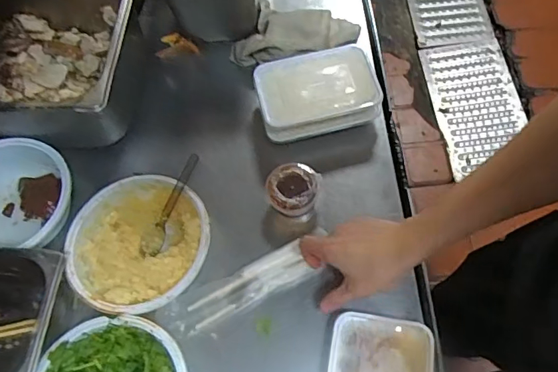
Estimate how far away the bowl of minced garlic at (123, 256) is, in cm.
61.0
